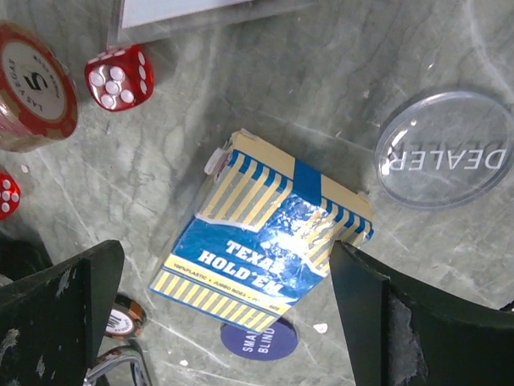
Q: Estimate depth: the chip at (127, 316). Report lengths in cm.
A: 22.3
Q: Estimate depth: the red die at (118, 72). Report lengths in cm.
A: 11.9
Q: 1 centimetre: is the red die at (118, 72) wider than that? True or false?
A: True.
